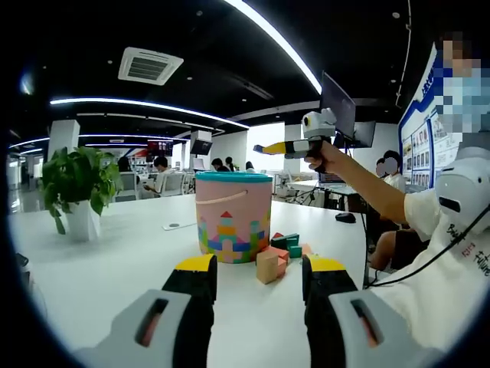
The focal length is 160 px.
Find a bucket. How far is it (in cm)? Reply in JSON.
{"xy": [233, 201], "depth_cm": 32.5}
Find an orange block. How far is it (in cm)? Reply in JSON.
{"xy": [283, 254], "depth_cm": 33.7}
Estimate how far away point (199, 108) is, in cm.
436.5
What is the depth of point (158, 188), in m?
2.276
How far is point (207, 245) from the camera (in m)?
0.351
